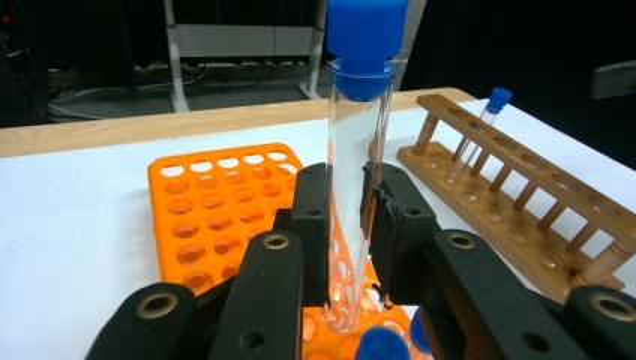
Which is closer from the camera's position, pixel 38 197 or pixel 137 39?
pixel 38 197

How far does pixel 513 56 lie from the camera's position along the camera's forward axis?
1.18 m

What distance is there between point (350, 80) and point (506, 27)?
141.7cm

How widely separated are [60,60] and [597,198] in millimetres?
2075

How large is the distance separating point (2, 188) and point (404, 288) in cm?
36.0

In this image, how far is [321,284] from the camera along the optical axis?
3.30 inches

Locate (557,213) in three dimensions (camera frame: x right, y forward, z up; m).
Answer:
(0.229, 0.310, -0.032)

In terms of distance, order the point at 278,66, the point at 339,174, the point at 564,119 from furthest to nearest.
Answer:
the point at 278,66 > the point at 564,119 > the point at 339,174

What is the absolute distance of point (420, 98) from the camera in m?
0.36

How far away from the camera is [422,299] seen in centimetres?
7.9

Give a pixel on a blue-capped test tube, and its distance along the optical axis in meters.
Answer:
[359, 150], 0.073 meters

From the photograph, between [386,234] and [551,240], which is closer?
[386,234]

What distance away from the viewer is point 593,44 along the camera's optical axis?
3.142 ft

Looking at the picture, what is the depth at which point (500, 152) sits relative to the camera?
29.1cm

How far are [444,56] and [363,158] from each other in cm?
154.6

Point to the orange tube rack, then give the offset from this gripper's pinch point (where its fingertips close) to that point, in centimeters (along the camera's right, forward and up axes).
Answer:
[216, 218], offset (-8.2, 11.8, -1.9)

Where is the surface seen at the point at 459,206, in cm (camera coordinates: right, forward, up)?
(14.8, 34.1, -2.7)

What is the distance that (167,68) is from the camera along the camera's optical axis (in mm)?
2040

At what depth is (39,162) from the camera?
0.31m
